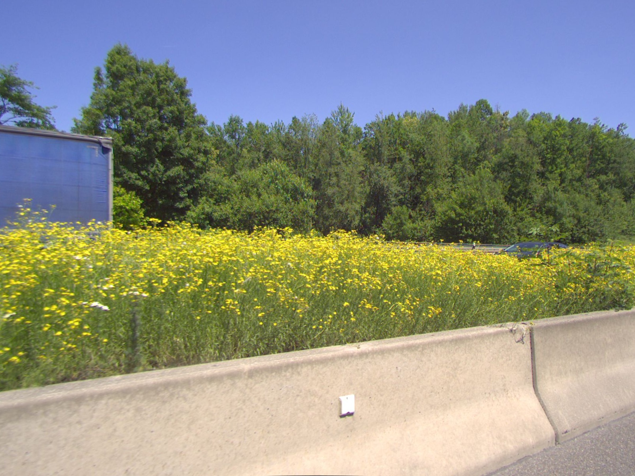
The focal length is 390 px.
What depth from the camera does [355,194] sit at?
58.2m

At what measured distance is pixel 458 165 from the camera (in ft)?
189

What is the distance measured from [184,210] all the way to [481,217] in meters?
32.2

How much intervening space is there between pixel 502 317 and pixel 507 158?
227ft

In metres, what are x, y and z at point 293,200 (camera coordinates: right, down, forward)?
(-1.68, -2.48, 27.06)

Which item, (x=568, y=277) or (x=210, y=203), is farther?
(x=210, y=203)

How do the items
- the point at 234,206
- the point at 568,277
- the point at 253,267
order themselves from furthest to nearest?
the point at 234,206, the point at 568,277, the point at 253,267

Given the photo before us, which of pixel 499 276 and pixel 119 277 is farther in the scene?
pixel 499 276

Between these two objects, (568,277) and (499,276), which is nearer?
(499,276)

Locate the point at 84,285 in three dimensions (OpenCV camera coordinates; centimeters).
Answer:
(-129, 25, 217)

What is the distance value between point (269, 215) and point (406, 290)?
21.4 m

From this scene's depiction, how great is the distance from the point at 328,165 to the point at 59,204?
43.6m

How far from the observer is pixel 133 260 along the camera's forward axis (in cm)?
284

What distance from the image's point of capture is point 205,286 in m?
2.46

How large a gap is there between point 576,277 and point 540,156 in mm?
64878

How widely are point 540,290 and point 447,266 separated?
1.10 m

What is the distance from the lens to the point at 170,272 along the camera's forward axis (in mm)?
2432

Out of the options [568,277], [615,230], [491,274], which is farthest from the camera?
[615,230]

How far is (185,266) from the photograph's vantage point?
2.51m

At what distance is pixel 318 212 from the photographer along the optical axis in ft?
175

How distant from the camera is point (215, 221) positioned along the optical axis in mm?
23654

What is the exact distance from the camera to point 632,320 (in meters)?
4.07

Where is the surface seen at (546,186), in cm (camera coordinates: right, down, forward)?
(3230, -704, 5509)
